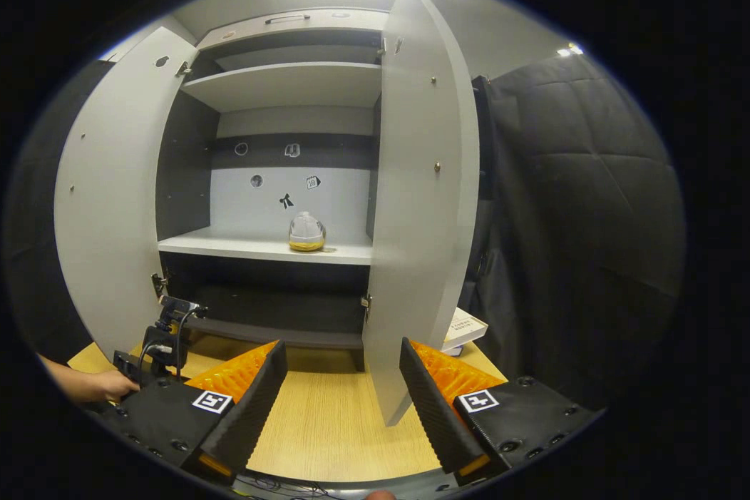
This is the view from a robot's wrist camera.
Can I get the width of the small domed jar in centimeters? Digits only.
6.6

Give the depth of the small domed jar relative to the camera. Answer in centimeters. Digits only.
39.5

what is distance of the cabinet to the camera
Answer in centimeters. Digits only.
41.6

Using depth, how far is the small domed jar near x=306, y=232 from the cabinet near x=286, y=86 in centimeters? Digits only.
43.5

